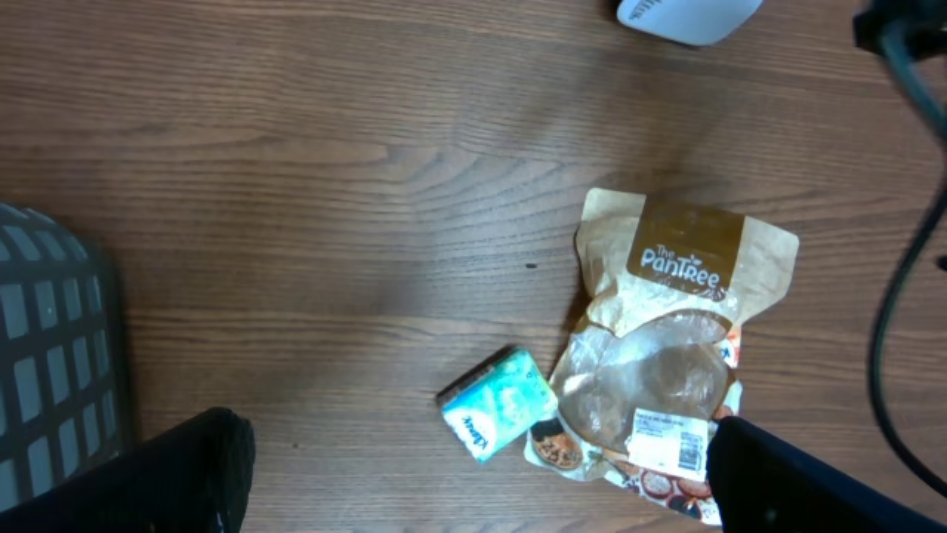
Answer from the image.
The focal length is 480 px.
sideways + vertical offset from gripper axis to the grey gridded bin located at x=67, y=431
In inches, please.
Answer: left: 7.8 inches, down: 4.0 inches
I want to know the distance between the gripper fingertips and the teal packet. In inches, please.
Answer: 10.0 inches
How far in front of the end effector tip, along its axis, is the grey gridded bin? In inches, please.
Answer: 4.0 inches
